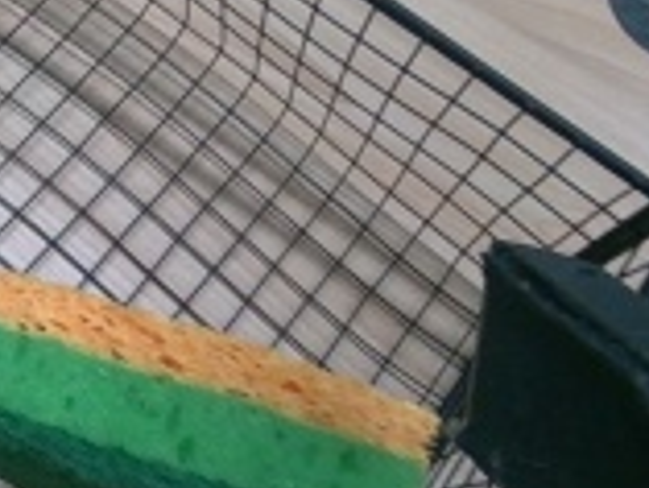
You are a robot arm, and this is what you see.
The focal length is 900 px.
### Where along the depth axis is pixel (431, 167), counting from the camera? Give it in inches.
Looks like 10.7 in.

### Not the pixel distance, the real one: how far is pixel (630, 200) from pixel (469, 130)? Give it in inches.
Close to 2.0 in.

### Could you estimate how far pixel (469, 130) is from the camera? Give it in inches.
11.0 in from the camera.

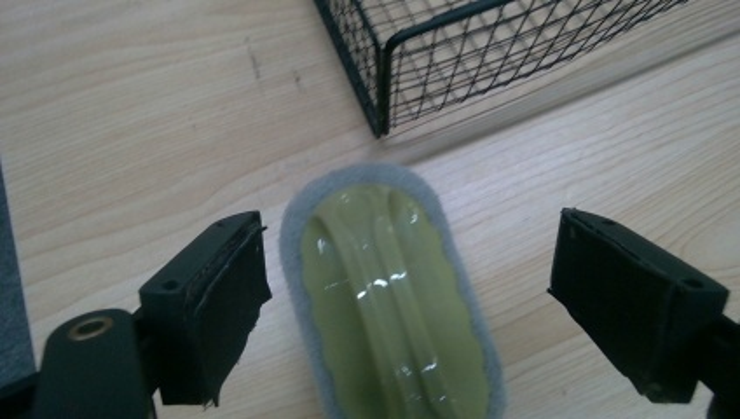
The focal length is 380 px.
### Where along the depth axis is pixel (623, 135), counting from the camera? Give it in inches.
Looks like 8.0 in.

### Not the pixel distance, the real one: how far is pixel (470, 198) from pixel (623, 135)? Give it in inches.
Close to 3.6 in.

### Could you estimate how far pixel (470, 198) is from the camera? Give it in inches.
7.8 in from the camera.

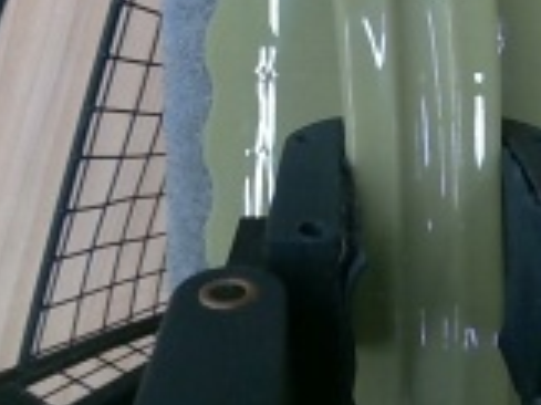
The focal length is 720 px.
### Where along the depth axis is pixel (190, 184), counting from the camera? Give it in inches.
Looks like 5.5 in.

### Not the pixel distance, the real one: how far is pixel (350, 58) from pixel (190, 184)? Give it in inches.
Close to 2.3 in.

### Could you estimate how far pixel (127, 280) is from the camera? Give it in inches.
10.6 in from the camera.

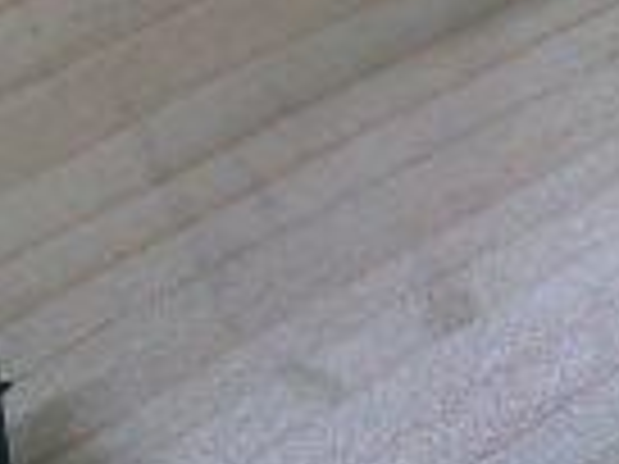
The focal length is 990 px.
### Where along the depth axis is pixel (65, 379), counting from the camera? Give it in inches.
Looks like 4.2 in.

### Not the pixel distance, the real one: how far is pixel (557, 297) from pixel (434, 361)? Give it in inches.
Close to 0.6 in.

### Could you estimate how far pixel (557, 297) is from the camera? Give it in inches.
4.1 in from the camera.

